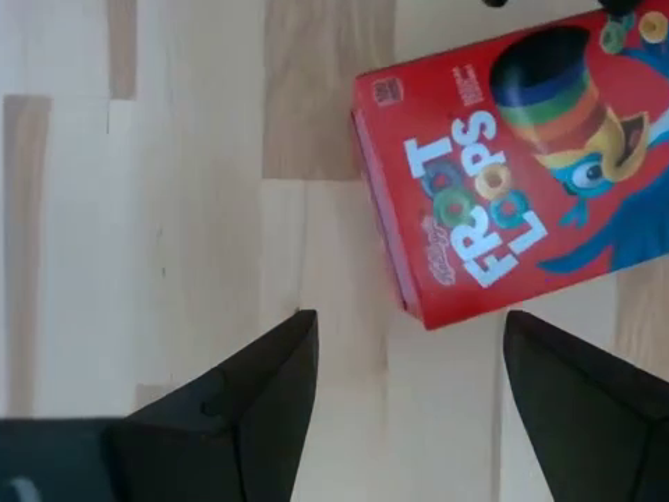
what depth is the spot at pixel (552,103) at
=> 0.121 metres.
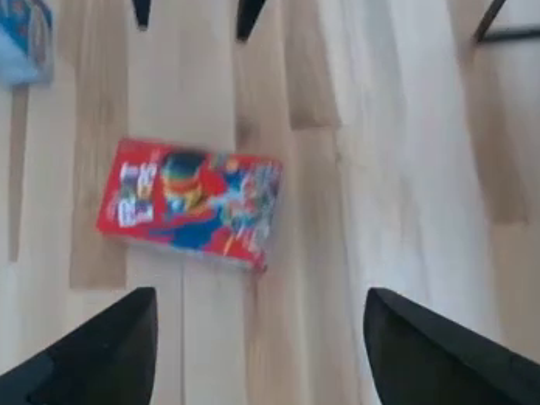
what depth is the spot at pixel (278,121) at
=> 0.405 metres.
